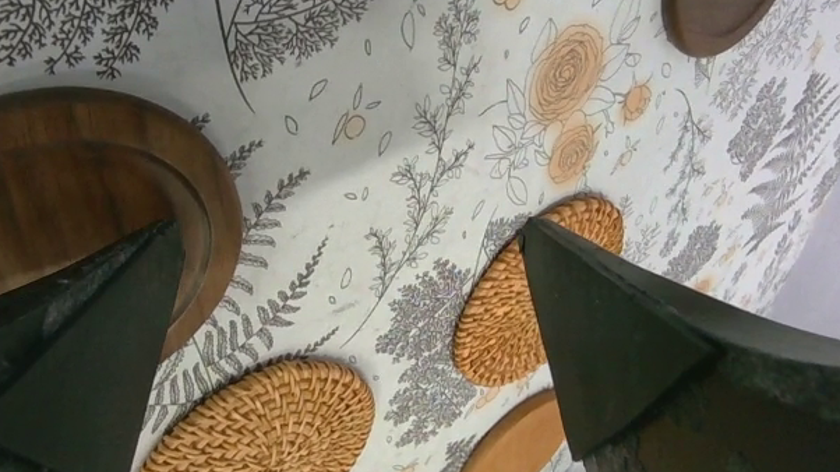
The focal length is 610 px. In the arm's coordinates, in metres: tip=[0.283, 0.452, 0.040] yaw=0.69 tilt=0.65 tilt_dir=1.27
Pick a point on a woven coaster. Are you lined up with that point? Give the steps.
Woven coaster: pixel (276, 429)
Spot straight below the gripper: (291, 171)
Gap right in the picture ≈ -0.014 m
Gap up in the picture ≈ -0.102 m
Picture right, in the arm's axes = (cos(yaw), sin(yaw)) = (cos(0.69), sin(0.69)) = (0.771, 0.637)
Picture up, in the arm's axes = (-sin(yaw), cos(yaw)) = (-0.637, 0.771)
Move = gap right * picture right + gap up * picture up = -0.014 * (0.771, 0.637) + (-0.102) * (-0.637, 0.771) = (0.054, -0.088) m
New position = tip + move = (0.283, 0.452) + (0.054, -0.088) = (0.337, 0.364) m
Length of the move = sqrt(0.054^2 + (-0.088)^2) = 0.103 m
Lined up (within 0.02 m)? 0.103 >= 0.02, so no
